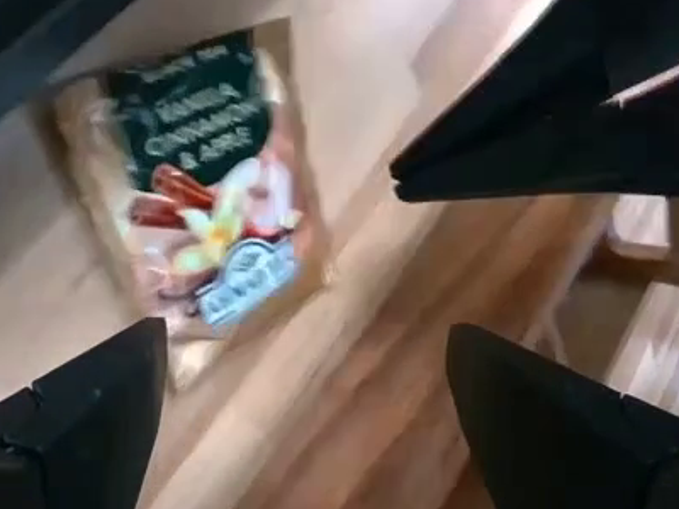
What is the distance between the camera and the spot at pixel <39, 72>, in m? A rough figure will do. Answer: 0.09 metres
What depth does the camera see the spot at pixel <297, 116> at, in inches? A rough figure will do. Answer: 6 inches
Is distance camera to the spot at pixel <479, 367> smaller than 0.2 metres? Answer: Yep
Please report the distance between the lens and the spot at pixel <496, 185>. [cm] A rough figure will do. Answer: 13 centimetres
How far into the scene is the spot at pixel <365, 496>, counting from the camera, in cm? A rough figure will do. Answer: 15 centimetres
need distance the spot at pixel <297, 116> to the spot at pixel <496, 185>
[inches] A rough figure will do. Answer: 2 inches
